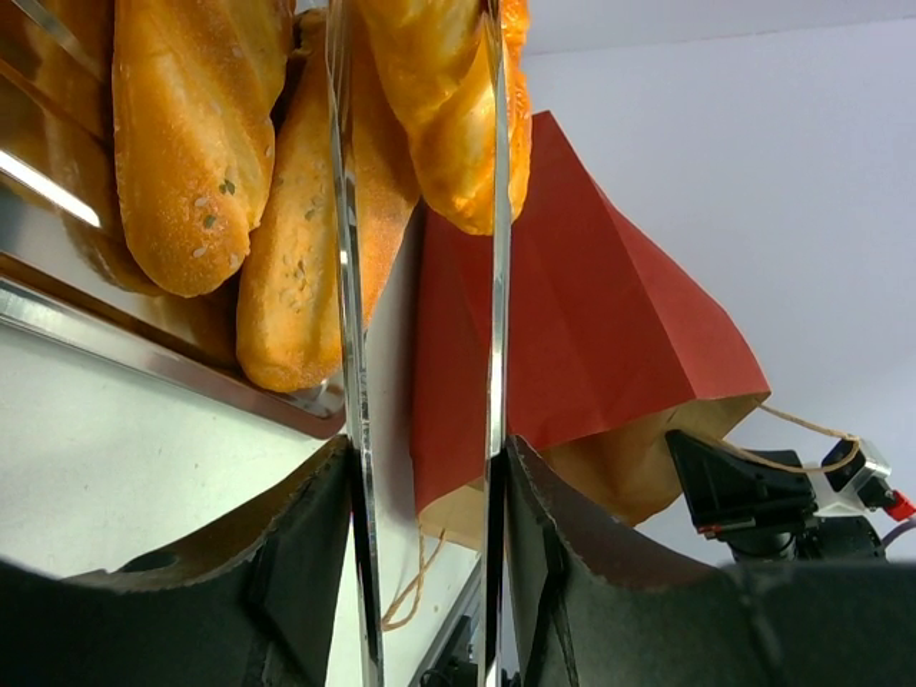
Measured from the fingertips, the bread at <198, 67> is 139 millimeters away.
